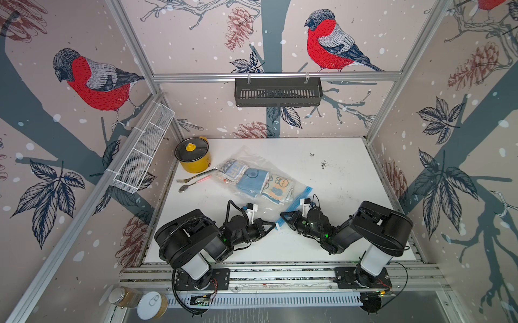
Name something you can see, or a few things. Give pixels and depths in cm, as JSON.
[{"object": "black hanging wire basket", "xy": [250, 92], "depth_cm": 95.0}, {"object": "pink handled spoon", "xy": [183, 188], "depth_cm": 101.4}, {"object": "glass lid yellow knob", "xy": [188, 149], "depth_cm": 100.4}, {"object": "yellow electric pot", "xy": [193, 153], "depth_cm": 109.0}, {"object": "green handled fork", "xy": [178, 180], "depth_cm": 103.4}]
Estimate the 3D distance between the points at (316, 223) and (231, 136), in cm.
78.7
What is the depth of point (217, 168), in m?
1.06
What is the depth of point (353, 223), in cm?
51.7
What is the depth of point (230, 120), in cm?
117.8
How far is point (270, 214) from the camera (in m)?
0.88
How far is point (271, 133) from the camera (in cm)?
125.6
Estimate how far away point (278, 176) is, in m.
1.03
